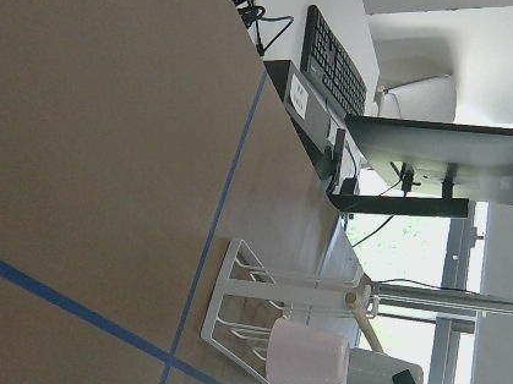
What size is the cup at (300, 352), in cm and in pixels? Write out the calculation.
Physical span ≈ 9.0 cm
Opposite edges: (267, 349), (347, 358)
Apparent span = √((347 - 267)² + (358 - 349)²) = 81 px
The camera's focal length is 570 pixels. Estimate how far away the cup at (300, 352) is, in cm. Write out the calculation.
Depth = focal length × physical span / apparent span = 570 × 9.0 / 81 = 63.3 cm
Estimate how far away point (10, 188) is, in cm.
39.9
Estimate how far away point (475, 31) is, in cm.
222.9
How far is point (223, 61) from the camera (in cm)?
65.7
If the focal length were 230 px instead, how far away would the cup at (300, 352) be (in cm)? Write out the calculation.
Depth = focal length × physical span / apparent span = 230 × 9.0 / 81 = 25.6 cm
